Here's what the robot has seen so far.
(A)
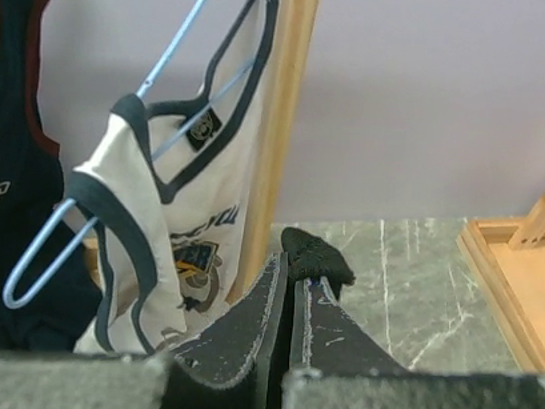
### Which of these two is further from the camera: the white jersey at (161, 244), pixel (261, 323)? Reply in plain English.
Of the pair the white jersey at (161, 244) and pixel (261, 323), the one farther out is the white jersey at (161, 244).

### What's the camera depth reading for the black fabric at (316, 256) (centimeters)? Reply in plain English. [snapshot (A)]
The depth of the black fabric at (316, 256) is 14.1 centimetres.

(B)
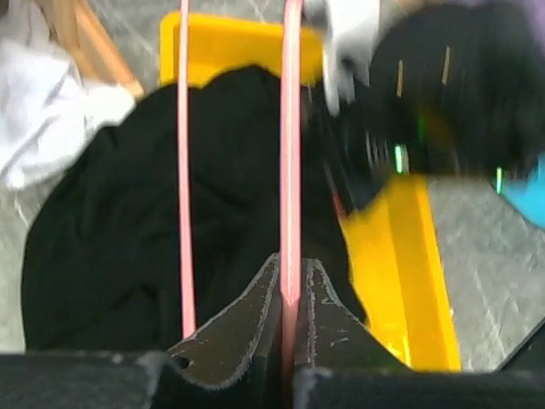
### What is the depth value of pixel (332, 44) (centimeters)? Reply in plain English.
Looking through the camera, pixel (332, 44) is about 31.3 centimetres away.

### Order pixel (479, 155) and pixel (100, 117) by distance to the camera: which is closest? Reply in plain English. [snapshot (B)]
Checking pixel (479, 155) against pixel (100, 117), the one with less depth is pixel (479, 155).

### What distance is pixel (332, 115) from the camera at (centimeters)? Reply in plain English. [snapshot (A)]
The distance between the lens and pixel (332, 115) is 69.7 centimetres.

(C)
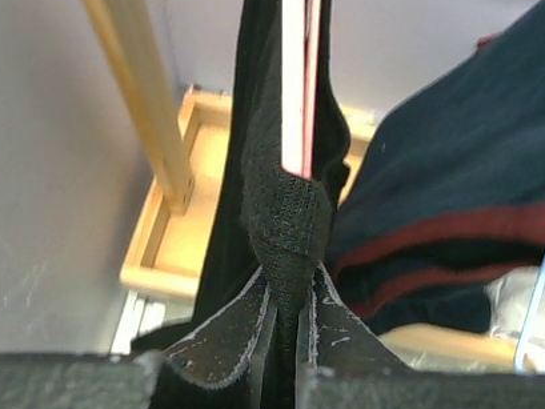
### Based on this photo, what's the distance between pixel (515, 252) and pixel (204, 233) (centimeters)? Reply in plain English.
Measured in 3D, the distance from pixel (515, 252) to pixel (204, 233) is 39.9 centimetres.

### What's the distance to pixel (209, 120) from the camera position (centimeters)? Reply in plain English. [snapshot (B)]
Pixel (209, 120) appears at a camera distance of 45.9 centimetres.

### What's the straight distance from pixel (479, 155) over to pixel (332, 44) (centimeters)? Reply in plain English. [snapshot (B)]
Measured in 3D, the distance from pixel (479, 155) to pixel (332, 44) is 11.1 centimetres.

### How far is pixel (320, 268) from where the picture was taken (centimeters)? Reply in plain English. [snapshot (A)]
Measured from the camera, pixel (320, 268) is 13.1 centimetres away.

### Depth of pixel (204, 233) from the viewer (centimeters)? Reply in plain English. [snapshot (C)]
The z-distance from the camera to pixel (204, 233) is 60.0 centimetres.

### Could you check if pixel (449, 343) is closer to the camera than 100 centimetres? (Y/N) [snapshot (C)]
Y

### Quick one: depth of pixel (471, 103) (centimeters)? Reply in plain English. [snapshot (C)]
From the look of it, pixel (471, 103) is 48.3 centimetres from the camera.

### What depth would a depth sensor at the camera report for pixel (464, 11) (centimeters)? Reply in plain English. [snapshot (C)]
The distance between the lens and pixel (464, 11) is 51.0 centimetres.

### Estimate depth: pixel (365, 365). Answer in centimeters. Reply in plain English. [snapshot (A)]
The estimated depth of pixel (365, 365) from the camera is 7.4 centimetres.

